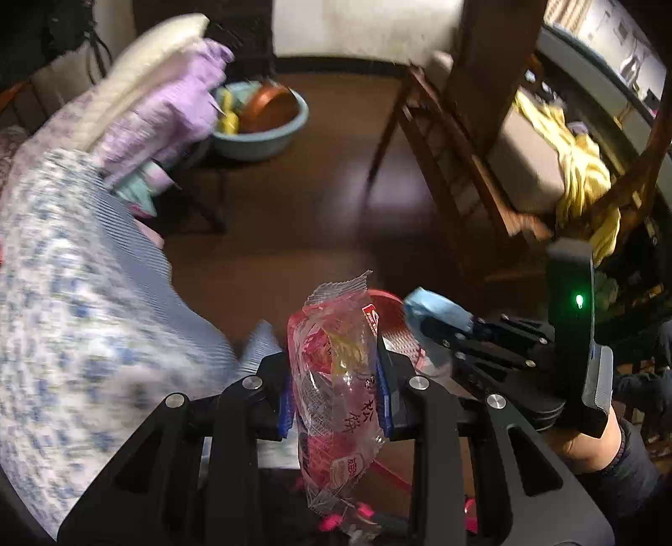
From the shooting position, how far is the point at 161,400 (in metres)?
0.110

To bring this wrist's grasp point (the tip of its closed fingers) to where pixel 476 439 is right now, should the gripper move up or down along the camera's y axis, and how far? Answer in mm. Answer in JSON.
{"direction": "down", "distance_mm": 18}

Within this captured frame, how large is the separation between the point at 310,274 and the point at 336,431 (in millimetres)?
607

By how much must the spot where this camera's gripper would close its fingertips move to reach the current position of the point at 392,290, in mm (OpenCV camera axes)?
(155, 25, 575)

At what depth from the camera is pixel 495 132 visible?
31.8cm

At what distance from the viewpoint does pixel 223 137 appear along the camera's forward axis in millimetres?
646

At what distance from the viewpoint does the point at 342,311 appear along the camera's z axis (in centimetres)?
10.9

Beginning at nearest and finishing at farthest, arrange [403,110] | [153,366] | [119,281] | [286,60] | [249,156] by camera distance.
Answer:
[153,366] → [119,281] → [403,110] → [249,156] → [286,60]

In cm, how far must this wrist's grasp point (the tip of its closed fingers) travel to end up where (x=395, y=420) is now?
6.7

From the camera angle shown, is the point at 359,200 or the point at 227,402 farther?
the point at 359,200

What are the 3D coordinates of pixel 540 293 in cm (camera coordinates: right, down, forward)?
(81.2, 9.8, 79.3)

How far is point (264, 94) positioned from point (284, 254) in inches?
19.89

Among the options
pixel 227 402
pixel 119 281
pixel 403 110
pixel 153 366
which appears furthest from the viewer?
pixel 403 110

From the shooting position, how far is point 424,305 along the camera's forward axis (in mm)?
226

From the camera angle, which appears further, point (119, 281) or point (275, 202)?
point (275, 202)

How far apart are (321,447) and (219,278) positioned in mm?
640

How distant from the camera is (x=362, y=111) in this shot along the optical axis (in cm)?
103.9

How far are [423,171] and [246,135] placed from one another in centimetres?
51.1

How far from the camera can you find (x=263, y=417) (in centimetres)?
6.6

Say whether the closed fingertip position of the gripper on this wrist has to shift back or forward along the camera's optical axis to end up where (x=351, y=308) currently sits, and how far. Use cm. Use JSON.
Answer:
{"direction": "back", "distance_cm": 2.0}

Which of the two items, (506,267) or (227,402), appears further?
(506,267)

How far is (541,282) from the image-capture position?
81.8 cm

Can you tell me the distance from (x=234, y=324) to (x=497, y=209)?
61.7 centimetres

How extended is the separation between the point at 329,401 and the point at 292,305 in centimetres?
56.9

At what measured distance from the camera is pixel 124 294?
0.175 metres

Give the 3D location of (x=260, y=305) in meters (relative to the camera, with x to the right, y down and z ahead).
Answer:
(-0.194, 0.093, 0.636)

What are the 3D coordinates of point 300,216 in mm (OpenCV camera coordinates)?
(-108, -159, 759)
